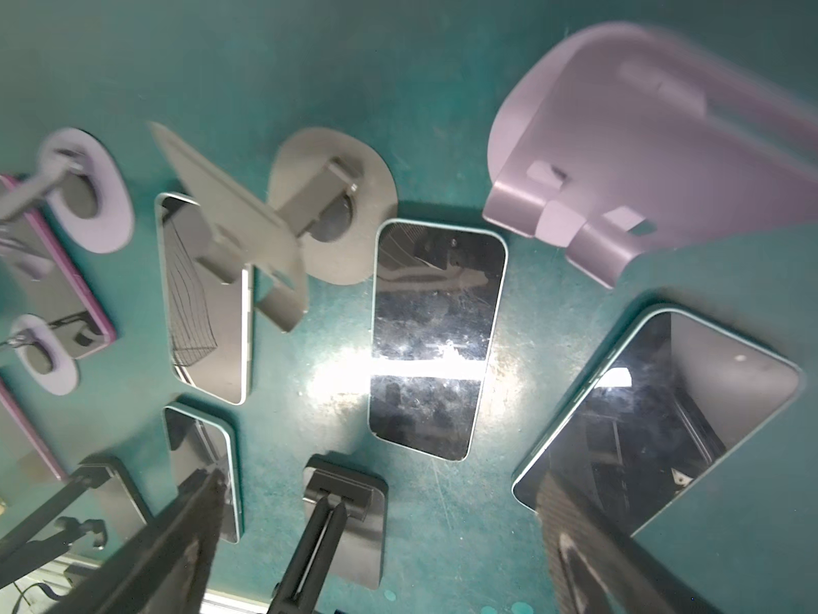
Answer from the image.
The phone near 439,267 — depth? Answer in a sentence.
It's about 20.2 centimeters away.
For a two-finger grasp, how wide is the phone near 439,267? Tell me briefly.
Maybe 7.3 centimeters.
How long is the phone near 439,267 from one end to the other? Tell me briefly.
15.0 centimeters end to end.
